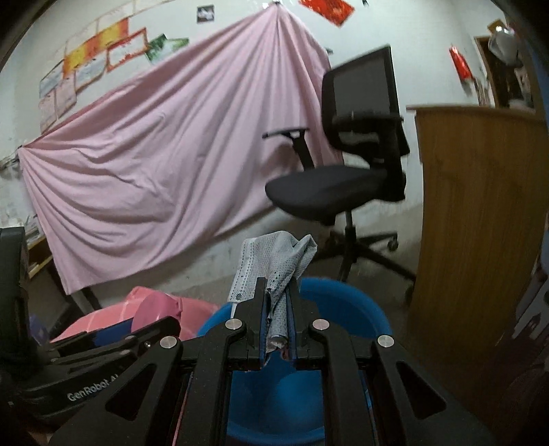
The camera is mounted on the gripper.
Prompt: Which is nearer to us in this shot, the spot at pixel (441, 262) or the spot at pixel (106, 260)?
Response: spot at pixel (441, 262)

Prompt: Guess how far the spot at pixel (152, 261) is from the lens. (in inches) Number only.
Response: 39.7

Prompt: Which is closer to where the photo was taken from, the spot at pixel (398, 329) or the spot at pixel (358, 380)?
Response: spot at pixel (358, 380)

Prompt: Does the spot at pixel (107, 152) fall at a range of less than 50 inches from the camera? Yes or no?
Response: Yes.

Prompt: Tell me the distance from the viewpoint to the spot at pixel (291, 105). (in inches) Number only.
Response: 37.0

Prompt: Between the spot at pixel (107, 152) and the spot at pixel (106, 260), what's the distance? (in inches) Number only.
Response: 23.9

